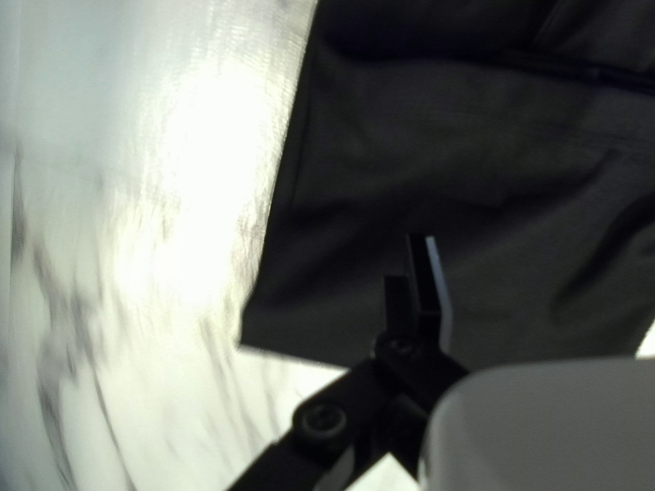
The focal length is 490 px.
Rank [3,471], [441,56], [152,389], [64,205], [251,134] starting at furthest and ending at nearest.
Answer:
[3,471]
[152,389]
[64,205]
[251,134]
[441,56]

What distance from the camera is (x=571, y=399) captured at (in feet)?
0.241

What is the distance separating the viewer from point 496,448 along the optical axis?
6.9cm

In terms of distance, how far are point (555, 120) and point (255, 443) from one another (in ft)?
0.913

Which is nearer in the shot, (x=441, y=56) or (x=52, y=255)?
(x=441, y=56)

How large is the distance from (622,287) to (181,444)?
0.306 m

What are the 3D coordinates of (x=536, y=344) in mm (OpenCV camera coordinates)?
(121, 57, 278)

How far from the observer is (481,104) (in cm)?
23.2

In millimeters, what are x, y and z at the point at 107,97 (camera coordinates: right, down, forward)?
(-117, -79, 279)

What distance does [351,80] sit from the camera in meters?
0.244

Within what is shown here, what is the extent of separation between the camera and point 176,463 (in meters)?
0.368

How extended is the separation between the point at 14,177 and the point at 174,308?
118 millimetres

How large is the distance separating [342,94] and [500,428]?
8.03 inches

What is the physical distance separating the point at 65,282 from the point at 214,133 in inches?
5.66

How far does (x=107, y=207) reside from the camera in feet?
0.994

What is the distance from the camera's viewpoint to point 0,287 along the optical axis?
33.8 centimetres

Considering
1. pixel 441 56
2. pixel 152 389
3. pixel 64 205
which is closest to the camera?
pixel 441 56

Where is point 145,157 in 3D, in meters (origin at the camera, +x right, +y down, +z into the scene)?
(-0.101, -0.049, 0.287)

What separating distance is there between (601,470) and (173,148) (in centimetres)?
26.3

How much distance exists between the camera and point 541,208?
0.807 ft

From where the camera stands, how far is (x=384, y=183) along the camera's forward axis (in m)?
0.260

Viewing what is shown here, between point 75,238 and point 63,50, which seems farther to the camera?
point 75,238
